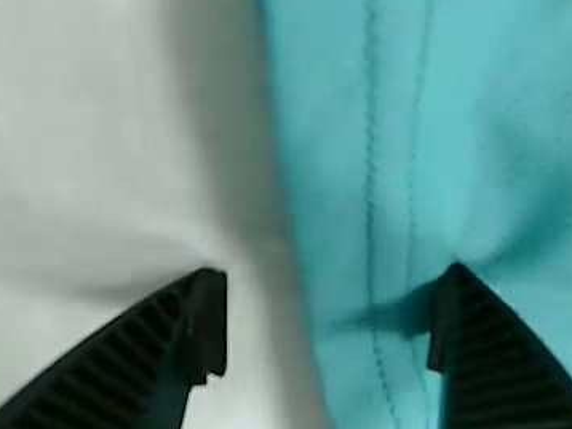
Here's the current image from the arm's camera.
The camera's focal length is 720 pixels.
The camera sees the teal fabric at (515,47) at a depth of 11.3cm.
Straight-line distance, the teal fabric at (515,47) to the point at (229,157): 5.0cm.
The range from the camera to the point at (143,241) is 13.2cm.
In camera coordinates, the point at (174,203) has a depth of 12.9cm.
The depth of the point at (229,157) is 12.5cm.
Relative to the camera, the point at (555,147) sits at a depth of 12.3cm.
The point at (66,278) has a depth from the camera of 13.4cm.
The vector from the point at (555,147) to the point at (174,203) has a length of 6.6cm.
